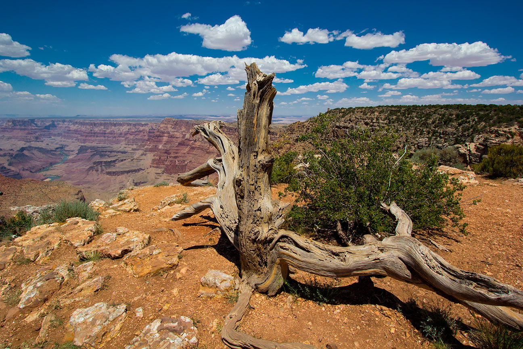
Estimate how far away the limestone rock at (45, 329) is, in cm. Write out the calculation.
Endpoints: (52, 313), (37, 343)
Real size ≈ 42.0 cm
Apparent size = sqrt((52 - 37)^2 + (343 - 313)^2) = 34 px
Focal length ≈ 230 px
Distance from the camera = focal length * real size / apparent size = 230 * 42.0 / 34 = 284.1 cm
